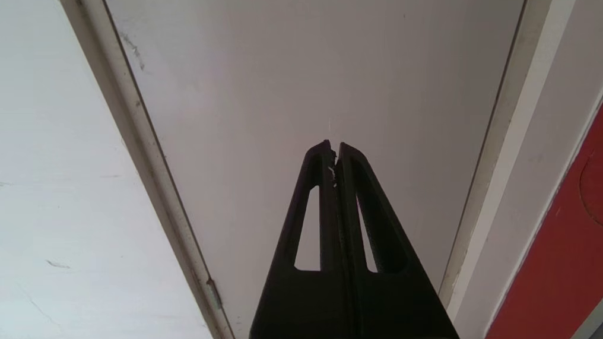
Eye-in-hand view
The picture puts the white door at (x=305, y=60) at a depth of 51 centimetres.
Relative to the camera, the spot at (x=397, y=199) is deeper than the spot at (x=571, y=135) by 12 centimetres.
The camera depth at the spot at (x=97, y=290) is 79 centimetres.
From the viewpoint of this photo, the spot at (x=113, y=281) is 77 centimetres away.
